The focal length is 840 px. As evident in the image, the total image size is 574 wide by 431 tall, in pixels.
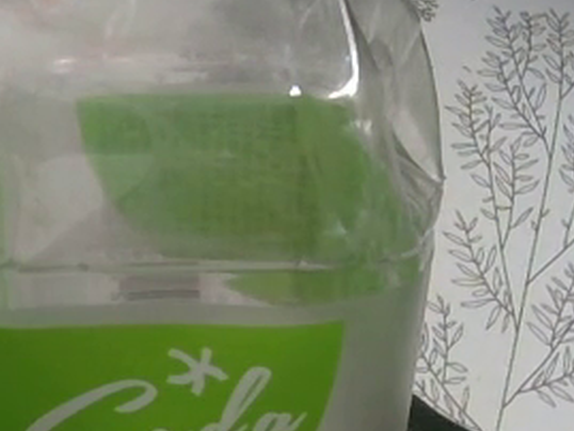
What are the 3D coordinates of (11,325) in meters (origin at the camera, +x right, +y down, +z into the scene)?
(-0.028, 0.011, 0.081)

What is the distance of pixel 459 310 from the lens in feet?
0.983

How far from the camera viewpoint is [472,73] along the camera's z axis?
314mm

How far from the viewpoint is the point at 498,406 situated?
0.965ft

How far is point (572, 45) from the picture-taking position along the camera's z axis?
1.034ft

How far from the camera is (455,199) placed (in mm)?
306

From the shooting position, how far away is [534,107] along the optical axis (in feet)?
1.023

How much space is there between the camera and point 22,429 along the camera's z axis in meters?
0.083

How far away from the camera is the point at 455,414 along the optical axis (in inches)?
11.57

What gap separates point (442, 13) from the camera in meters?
0.318
